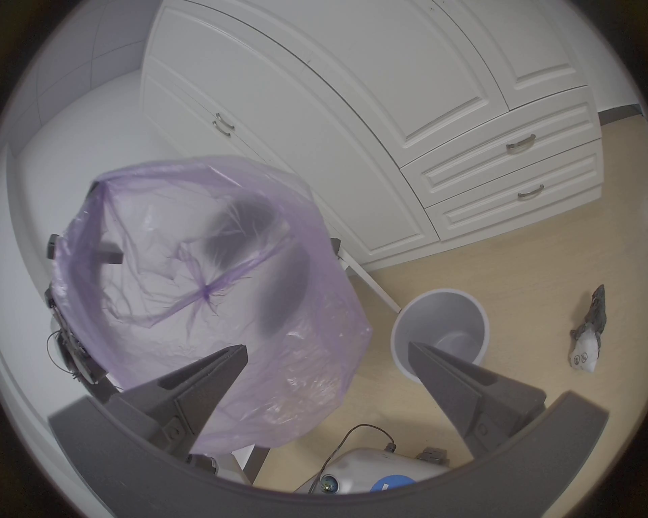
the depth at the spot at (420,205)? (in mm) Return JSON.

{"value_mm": 586}

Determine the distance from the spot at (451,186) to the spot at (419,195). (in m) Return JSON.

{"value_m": 0.115}

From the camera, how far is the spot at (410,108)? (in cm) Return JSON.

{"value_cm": 36.2}

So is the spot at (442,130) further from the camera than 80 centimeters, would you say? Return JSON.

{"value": false}

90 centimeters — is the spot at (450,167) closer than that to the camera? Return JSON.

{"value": true}

